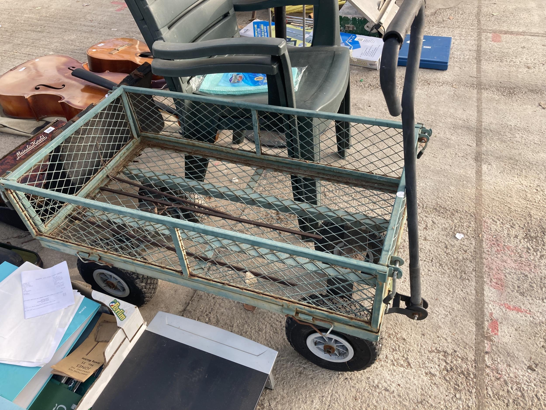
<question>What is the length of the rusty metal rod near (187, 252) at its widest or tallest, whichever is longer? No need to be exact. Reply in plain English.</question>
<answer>Physically, the rusty metal rod near (187, 252) is about 0.6 meters in length.</answer>
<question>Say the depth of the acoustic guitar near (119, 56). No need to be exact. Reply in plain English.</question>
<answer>The depth of the acoustic guitar near (119, 56) is 1.9 meters.</answer>
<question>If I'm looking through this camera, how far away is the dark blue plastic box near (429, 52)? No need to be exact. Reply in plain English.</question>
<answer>Along the camera's viewing axis, the dark blue plastic box near (429, 52) is 2.2 meters out.</answer>
